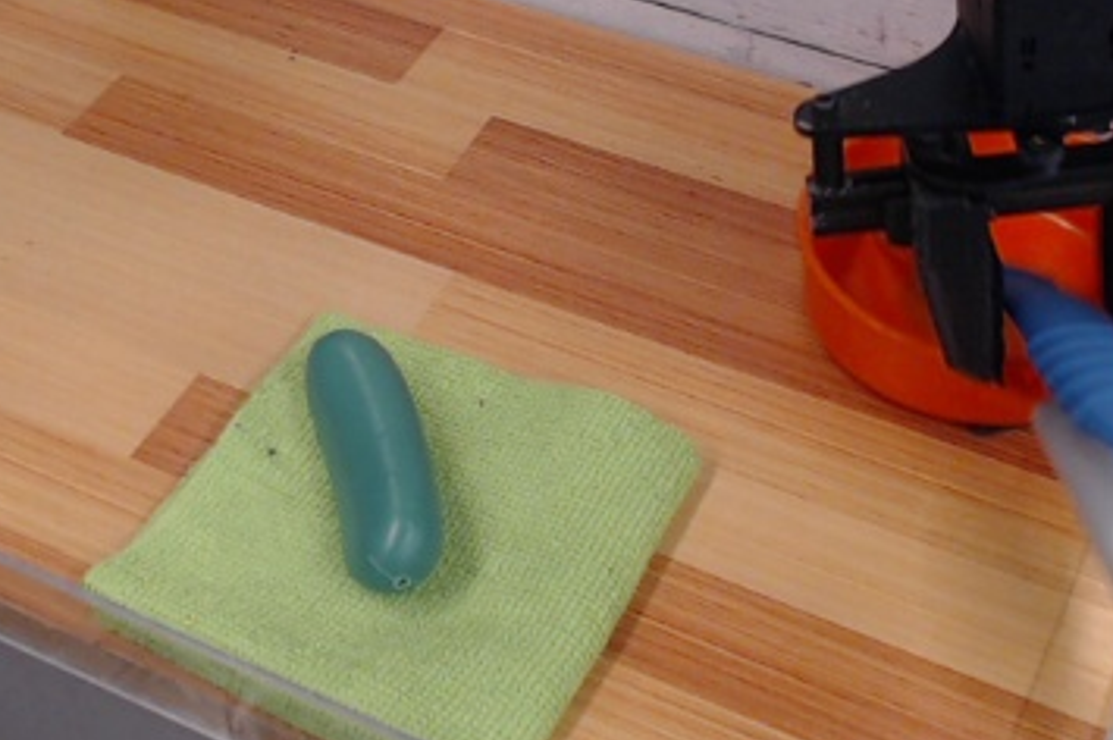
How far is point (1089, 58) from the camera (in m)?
0.37
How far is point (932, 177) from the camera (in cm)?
38.7
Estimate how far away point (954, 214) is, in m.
0.39
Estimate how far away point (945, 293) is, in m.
0.40
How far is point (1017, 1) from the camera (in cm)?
35.9
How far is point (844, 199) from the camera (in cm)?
39.4
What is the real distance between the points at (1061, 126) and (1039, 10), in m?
0.03
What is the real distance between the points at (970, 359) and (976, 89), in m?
0.06
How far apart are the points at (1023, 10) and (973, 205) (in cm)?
4.2
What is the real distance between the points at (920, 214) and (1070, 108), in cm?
3.6
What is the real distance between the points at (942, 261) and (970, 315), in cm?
1.6
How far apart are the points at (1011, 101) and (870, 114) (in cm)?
2.8
